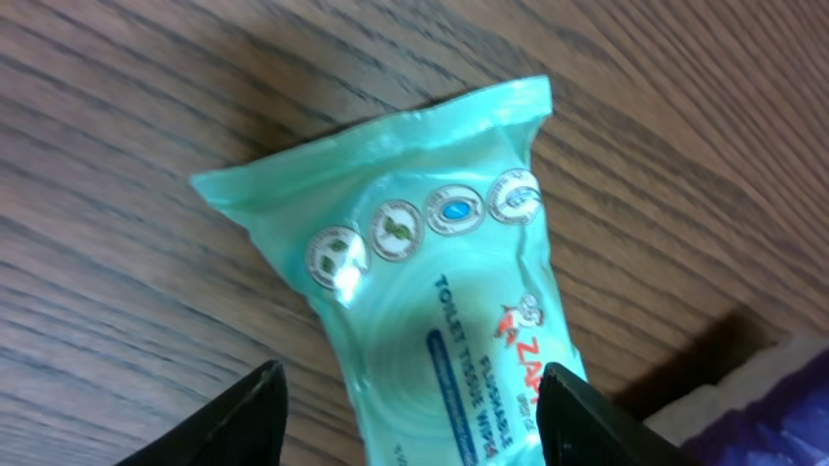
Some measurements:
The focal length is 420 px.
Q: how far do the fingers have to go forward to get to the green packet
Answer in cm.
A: Approximately 2.8 centimetres.
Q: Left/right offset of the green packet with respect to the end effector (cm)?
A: Left 0.5 centimetres.
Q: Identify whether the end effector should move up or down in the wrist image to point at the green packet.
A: Up.
